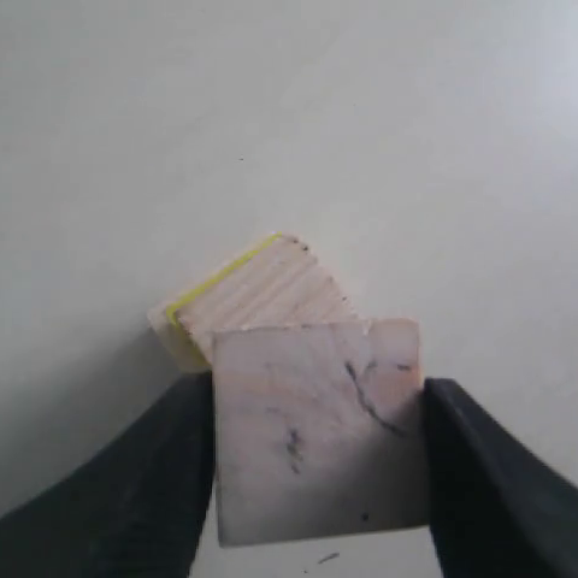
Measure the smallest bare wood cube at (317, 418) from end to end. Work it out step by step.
Real size: about 3.7 cm
Edges: (313, 326), (324, 536)
Size in the image = sqrt((324 - 313)^2 + (536 - 326)^2) = 210 px
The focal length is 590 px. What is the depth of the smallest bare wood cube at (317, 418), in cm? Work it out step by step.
Depth = focal length * real size / size in the image = 590 * 3.7 / 210 = 10.4 cm
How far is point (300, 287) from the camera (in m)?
0.199
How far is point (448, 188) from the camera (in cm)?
42.5
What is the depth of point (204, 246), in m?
0.383
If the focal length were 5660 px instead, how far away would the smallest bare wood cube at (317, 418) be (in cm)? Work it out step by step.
Depth = focal length * real size / size in the image = 5660 * 3.7 / 210 = 99.7 cm
